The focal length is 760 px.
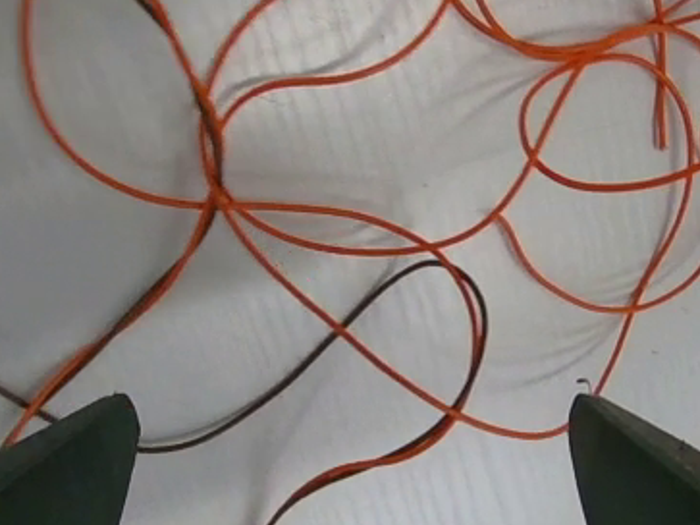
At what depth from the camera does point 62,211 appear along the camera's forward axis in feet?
0.62

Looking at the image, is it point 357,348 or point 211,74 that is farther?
point 357,348

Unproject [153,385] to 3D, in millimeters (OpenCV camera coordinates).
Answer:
(-54, 34, 206)

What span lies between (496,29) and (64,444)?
0.501ft

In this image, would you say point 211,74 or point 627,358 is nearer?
point 211,74

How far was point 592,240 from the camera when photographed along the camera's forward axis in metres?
0.23

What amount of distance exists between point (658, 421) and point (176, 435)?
166 millimetres

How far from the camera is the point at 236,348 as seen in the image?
0.690 ft

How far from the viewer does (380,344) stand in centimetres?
22.2

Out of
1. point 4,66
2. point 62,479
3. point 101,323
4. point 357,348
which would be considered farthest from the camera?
point 357,348

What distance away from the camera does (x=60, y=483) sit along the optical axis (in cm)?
11.1

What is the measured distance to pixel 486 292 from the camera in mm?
228

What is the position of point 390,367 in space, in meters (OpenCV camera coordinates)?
(0.012, 0.032, 0.225)

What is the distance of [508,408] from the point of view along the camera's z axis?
24.1 centimetres

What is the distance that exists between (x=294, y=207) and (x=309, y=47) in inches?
1.60

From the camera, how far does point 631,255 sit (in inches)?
9.41

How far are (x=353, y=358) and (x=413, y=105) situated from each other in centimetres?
7.3

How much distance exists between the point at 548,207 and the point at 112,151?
0.12 metres

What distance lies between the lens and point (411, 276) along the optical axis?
0.22 meters

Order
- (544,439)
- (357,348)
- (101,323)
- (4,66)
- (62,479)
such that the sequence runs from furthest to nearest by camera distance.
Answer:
1. (544,439)
2. (357,348)
3. (101,323)
4. (4,66)
5. (62,479)

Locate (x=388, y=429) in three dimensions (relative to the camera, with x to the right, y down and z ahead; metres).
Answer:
(0.012, 0.052, 0.231)

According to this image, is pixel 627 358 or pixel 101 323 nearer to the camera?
pixel 101 323

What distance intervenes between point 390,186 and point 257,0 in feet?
0.19
